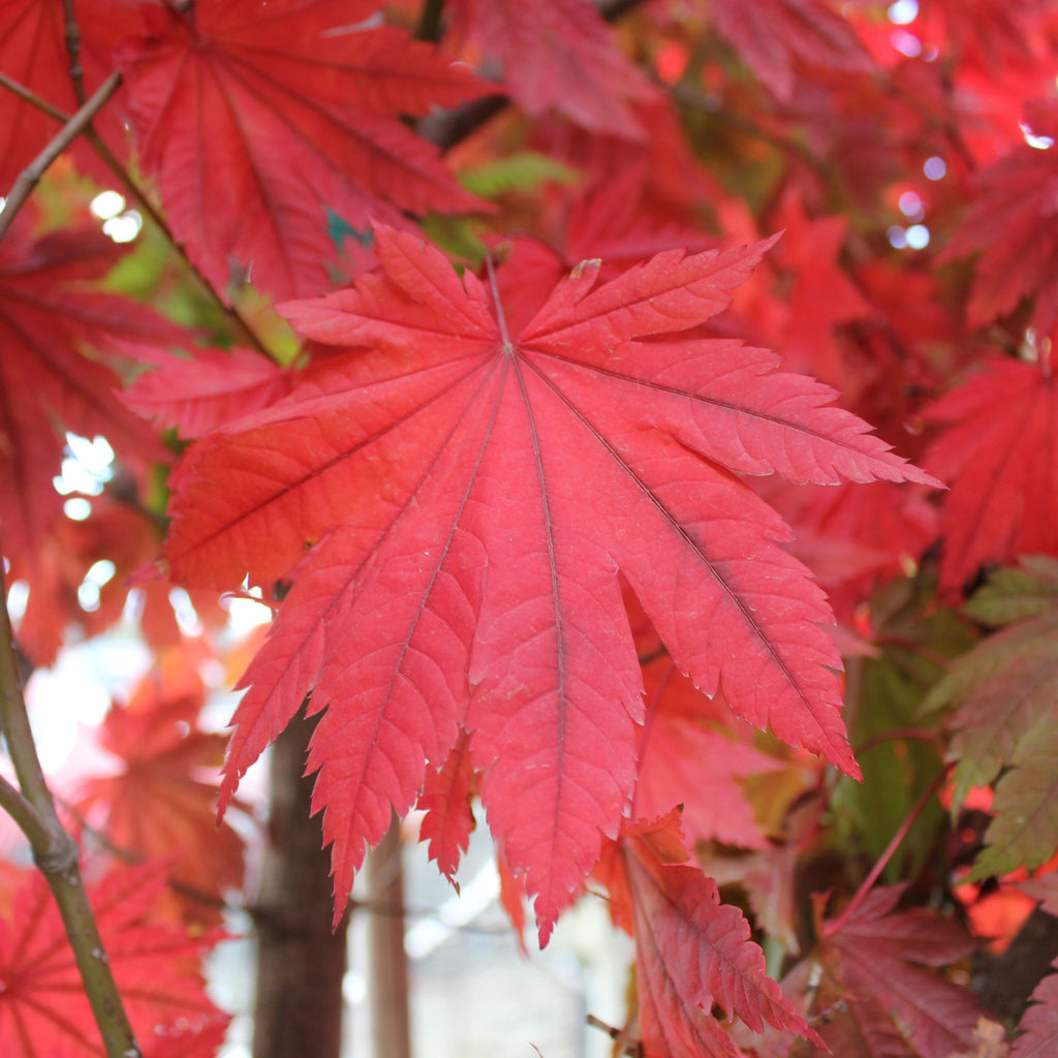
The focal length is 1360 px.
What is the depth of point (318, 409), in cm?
18.8
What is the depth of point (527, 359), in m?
0.20
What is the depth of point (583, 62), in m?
0.28
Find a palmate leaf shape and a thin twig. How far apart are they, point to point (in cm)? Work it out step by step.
Palmate leaf shape: at (521, 543), depth ~ 18.5 cm
Thin twig: at (884, 857), depth ~ 21.3 cm
Offset across the image ~ 7.5 cm
Depth offset = 21.3 - 18.5 = 2.8 cm
Distance = sqrt(offset across the image**2 + depth offset**2) = sqrt(7.5**2 + 2.8**2) = 8.0 cm
